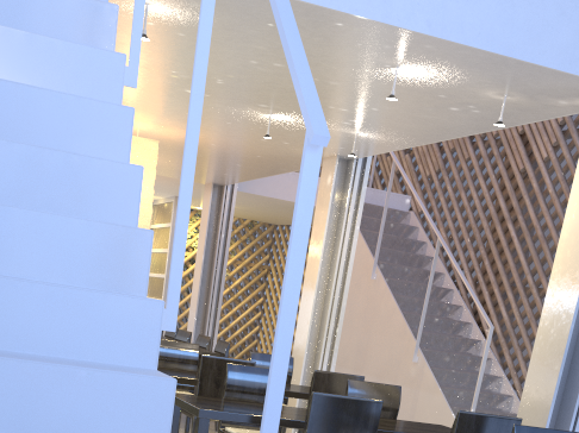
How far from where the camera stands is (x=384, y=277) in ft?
19.9

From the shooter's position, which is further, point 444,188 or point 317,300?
point 444,188

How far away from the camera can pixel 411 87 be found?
10.5ft

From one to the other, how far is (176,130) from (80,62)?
9.20ft

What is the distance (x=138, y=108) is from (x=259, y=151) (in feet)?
2.50

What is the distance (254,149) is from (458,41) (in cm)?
219

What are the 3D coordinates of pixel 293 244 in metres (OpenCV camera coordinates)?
(0.00, 0.03, 1.01)

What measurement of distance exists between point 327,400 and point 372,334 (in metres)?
3.60

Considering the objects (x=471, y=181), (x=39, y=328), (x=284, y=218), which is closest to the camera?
(x=39, y=328)

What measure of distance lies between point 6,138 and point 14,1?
1.05 feet

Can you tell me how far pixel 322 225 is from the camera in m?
4.63

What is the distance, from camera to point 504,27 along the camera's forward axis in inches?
108

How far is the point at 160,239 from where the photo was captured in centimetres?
783

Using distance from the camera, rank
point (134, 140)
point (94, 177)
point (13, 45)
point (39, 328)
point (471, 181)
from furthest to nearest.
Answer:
point (471, 181) → point (134, 140) → point (13, 45) → point (94, 177) → point (39, 328)

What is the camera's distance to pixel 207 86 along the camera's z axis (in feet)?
11.9

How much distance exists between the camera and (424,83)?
124 inches

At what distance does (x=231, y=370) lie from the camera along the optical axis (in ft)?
10.2

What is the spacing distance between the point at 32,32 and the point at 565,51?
1.46 meters

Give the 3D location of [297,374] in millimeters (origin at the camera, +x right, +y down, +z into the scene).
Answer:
(44, 657, 4582)

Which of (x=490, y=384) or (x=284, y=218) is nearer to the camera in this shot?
(x=490, y=384)

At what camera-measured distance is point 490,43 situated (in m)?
2.73

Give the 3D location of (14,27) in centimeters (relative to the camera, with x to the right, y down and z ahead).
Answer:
(-43, -27, 180)

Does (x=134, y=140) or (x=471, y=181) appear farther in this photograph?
(x=471, y=181)
